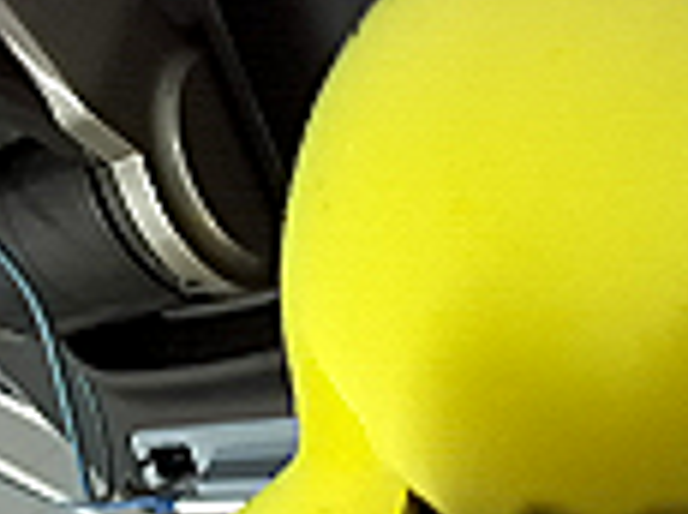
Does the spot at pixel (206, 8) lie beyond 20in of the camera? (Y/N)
N
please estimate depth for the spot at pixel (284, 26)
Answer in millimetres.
I'd say 251mm.
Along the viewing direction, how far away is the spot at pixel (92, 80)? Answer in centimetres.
About 19cm from the camera.
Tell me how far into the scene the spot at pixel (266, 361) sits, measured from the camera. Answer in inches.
11in from the camera.
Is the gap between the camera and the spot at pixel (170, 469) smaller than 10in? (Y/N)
N
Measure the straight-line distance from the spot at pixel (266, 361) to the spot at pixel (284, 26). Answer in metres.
Approximately 0.17m.
